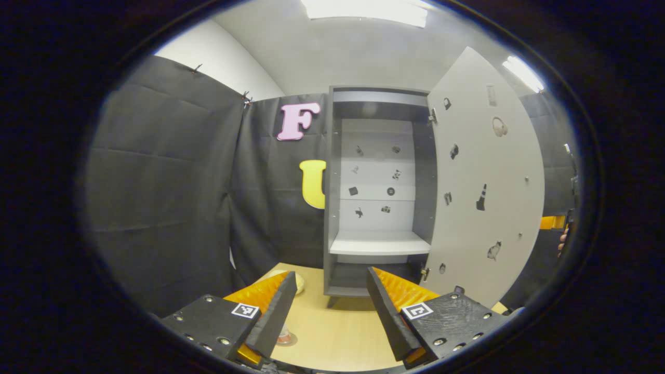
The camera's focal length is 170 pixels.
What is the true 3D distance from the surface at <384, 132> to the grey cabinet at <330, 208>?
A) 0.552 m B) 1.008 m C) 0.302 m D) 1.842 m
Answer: A)
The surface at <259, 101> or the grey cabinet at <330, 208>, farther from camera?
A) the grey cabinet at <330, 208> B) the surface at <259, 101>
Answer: B)
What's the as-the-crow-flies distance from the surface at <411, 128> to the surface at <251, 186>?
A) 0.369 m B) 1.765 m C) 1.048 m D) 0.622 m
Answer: C)
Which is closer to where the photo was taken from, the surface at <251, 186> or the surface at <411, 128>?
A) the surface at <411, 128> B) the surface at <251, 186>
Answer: A)
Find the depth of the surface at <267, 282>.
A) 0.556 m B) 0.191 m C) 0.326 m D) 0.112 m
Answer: D)
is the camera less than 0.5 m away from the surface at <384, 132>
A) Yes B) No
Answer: B)
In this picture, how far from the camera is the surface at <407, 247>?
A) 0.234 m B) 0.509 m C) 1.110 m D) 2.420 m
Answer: B)
